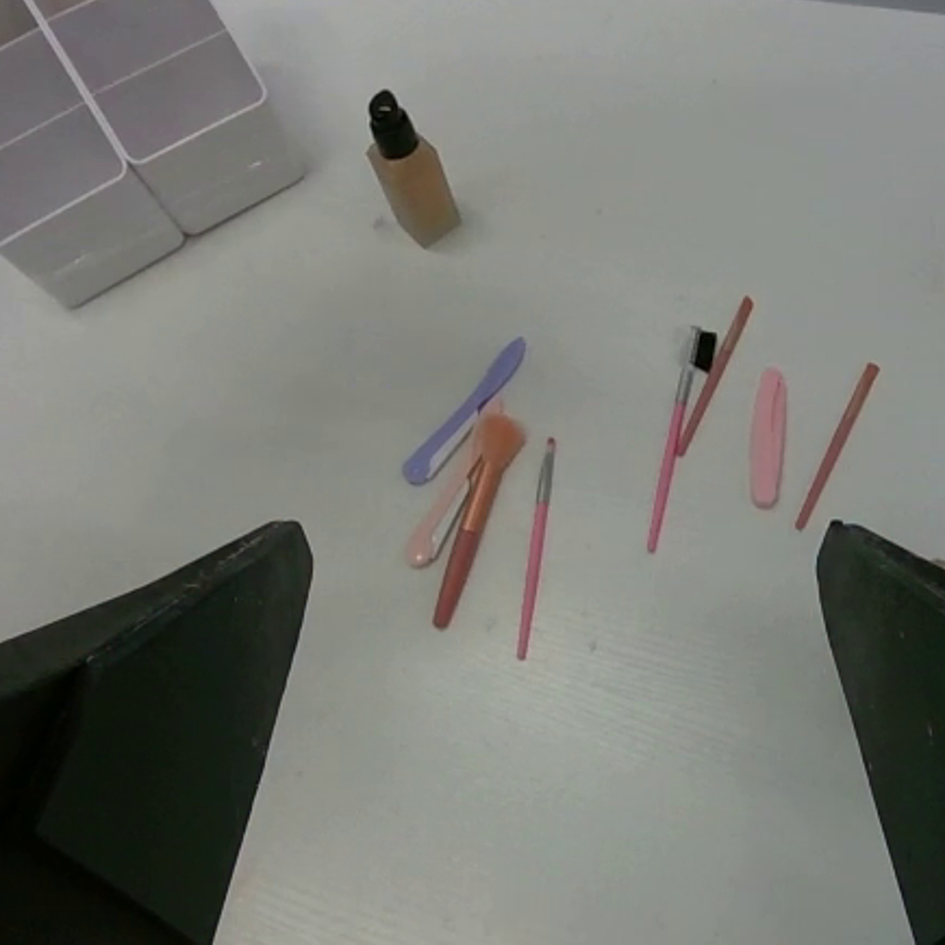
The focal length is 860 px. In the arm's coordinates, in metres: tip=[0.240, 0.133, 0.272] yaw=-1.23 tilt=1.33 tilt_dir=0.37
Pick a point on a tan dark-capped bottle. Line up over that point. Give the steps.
Tan dark-capped bottle: pixel (407, 164)
Spot straight below the gripper: (643, 735)
Gap right in the image ≈ -0.117 m
Gap up in the image ≈ 0.300 m
Image right, in the arm's axes = (cos(yaw), sin(yaw)) = (cos(-1.23), sin(-1.23)) = (0.334, -0.942)
Image up, in the arm's axes = (-sin(yaw), cos(yaw)) = (0.942, 0.334)
Move = gap right × image right + gap up × image up = -0.117 × (0.334, -0.942) + 0.300 × (0.942, 0.334) = (0.244, 0.210) m
Target = tip + move = (0.240, 0.133) + (0.244, 0.210) = (0.484, 0.343) m
Distance to move = √(0.244² + 0.210²) = 0.322 m
Lined up before moving (within 0.02 m)? 0.322 ≥ 0.02, so no
